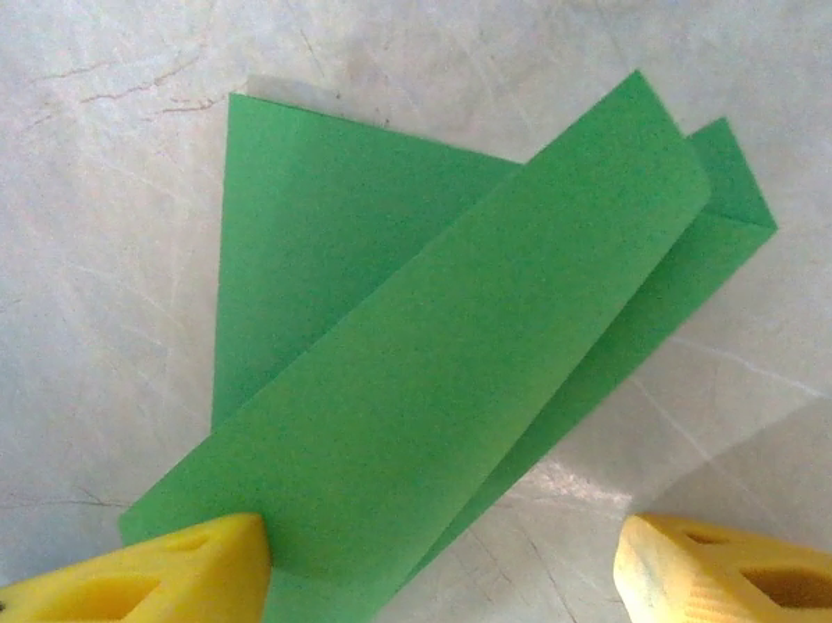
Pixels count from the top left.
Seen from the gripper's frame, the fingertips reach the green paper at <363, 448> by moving 12 millimetres left, 23 millimetres up and 4 millimetres back.
